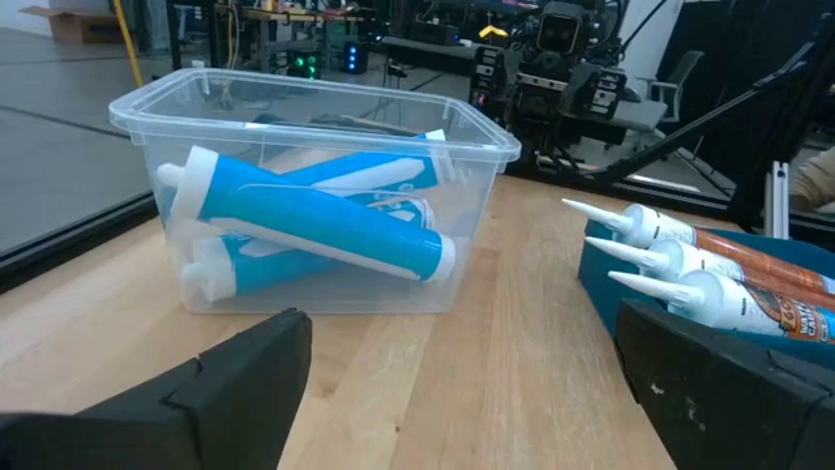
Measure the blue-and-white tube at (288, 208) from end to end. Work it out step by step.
Real size ≈ 20.2 cm
Endpoints: (156, 173), (455, 253)
Size in the image = √((455 - 156)² + (253 - 173)²) = 310 px
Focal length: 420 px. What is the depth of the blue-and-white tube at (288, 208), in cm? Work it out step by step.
Depth = focal length × real size / size in the image = 420 × 20.2 / 310 = 27.4 cm
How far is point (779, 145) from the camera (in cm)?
61.8
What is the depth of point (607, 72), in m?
0.503
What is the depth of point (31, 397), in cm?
23.5
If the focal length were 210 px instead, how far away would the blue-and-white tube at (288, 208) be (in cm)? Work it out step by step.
Depth = focal length × real size / size in the image = 210 × 20.2 / 310 = 13.7 cm
